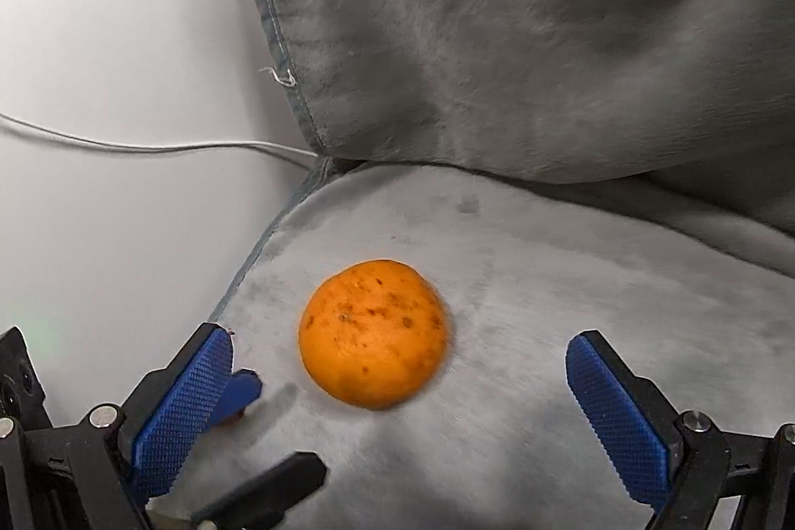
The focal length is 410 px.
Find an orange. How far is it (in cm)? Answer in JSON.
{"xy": [375, 325], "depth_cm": 17.4}
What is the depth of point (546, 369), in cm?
17.1
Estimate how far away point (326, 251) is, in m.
0.28
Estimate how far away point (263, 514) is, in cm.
10.4
